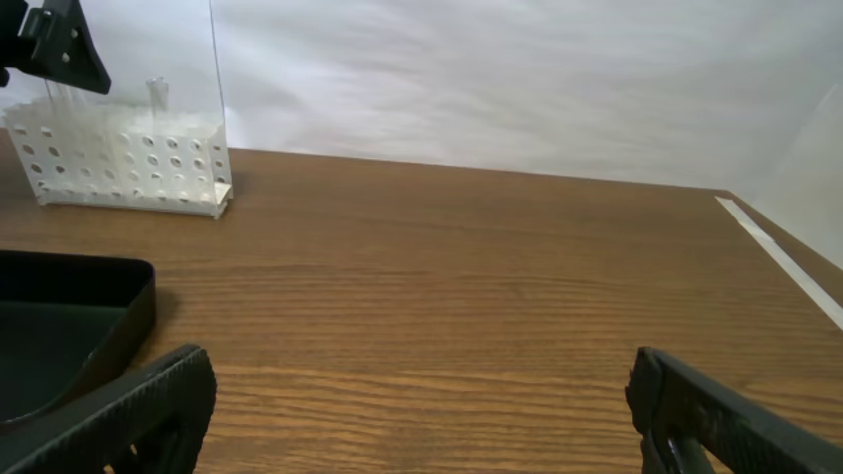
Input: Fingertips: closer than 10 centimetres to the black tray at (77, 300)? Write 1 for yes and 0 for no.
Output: 0
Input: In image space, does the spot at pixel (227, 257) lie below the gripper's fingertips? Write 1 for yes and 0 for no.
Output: 0
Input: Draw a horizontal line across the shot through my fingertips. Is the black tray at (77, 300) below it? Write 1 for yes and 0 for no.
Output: 0
